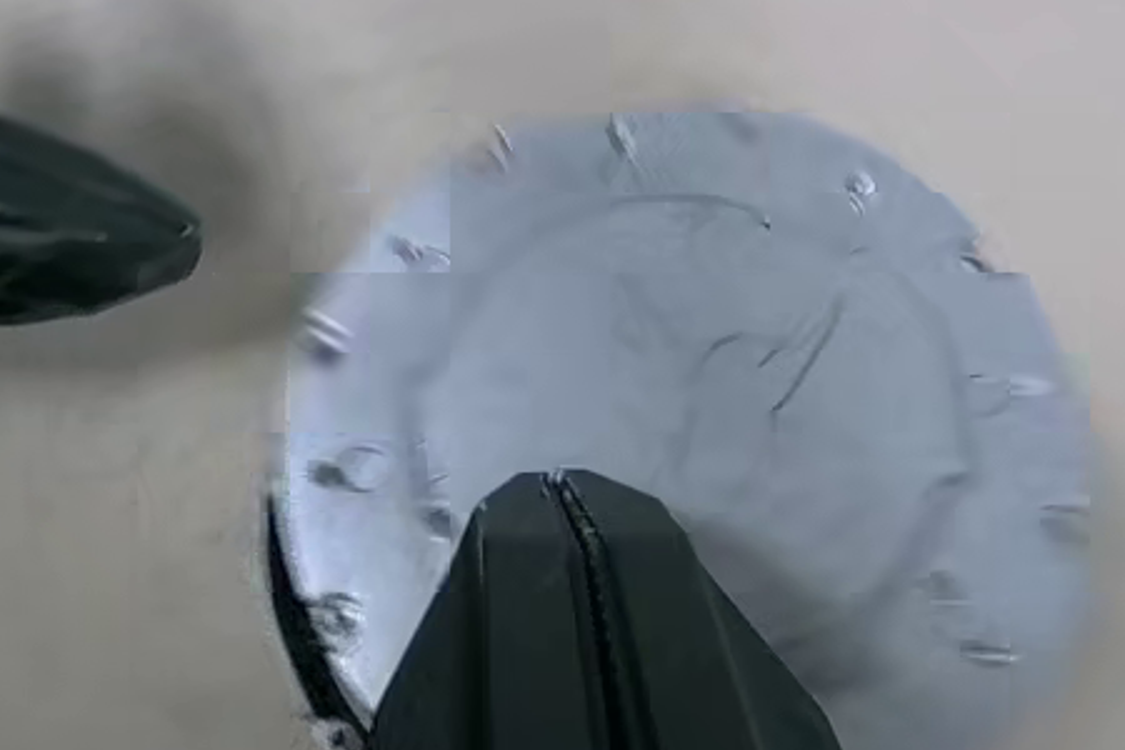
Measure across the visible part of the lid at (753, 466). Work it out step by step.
True span ≈ 8.6 cm
Edges: (287, 404), (1090, 511)
Span in pixels = √((1090 − 287)² + (511 − 404)²) = 810 px
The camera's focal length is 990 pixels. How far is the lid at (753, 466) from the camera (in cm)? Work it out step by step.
Distance = focal length × true span ÷ span in pixels = 990 × 8.6 ÷ 810 = 10.5 cm
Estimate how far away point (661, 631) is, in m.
0.067
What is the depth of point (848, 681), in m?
0.096
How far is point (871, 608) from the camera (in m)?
0.097
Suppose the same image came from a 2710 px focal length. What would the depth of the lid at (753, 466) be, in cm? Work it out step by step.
Distance = focal length × true span ÷ span in pixels = 2710 × 8.6 ÷ 810 = 28.8 cm
